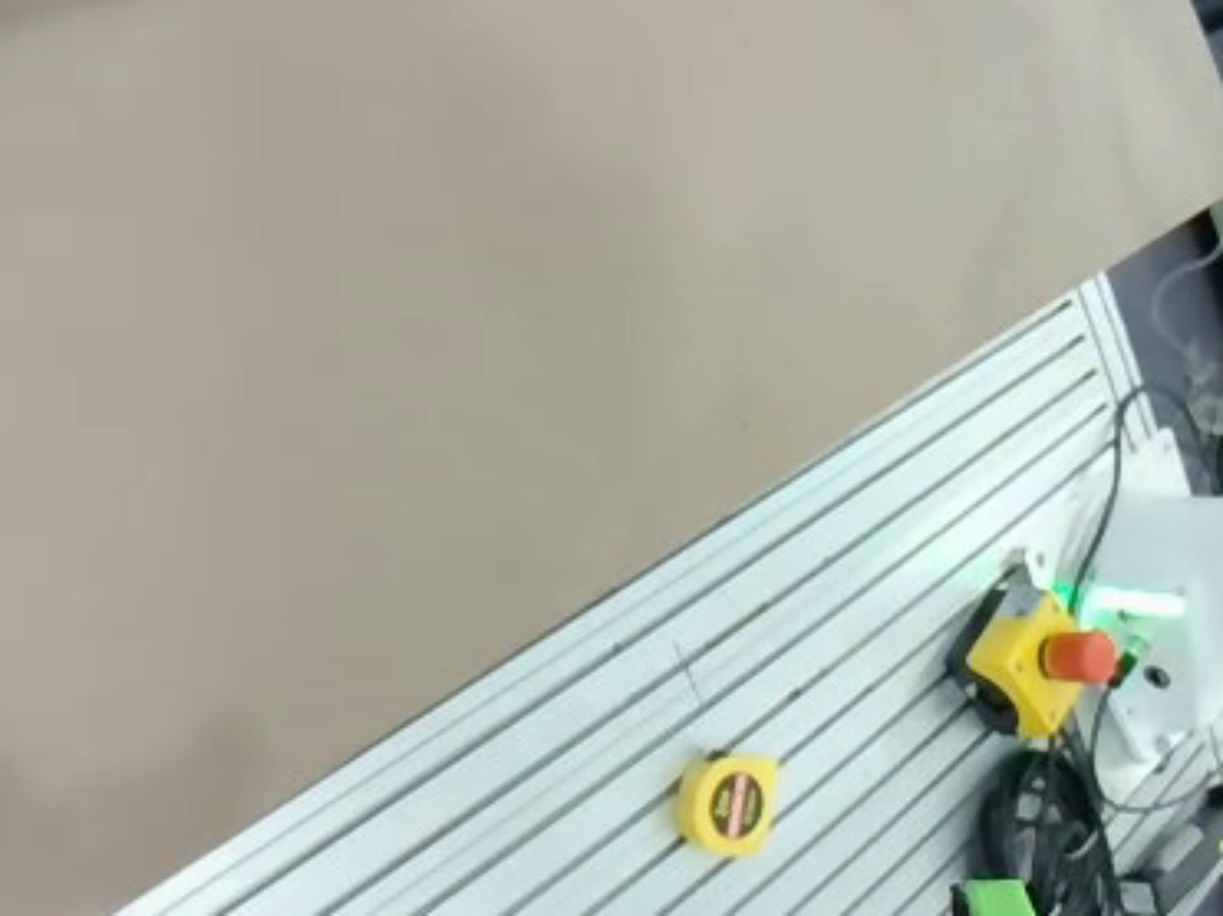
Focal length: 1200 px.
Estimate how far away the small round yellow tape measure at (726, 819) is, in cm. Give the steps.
Actual size ≈ 5.8 cm
Edge pixels: (726, 756), (726, 855)
Apparent size = 855 − 756 = 99 px
Depth = focal length × actual size ÷ apparent size = 1200 × 5.8 ÷ 99 = 70.3 cm
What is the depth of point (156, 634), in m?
0.399
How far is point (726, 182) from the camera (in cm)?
53.4
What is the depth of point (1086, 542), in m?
0.900
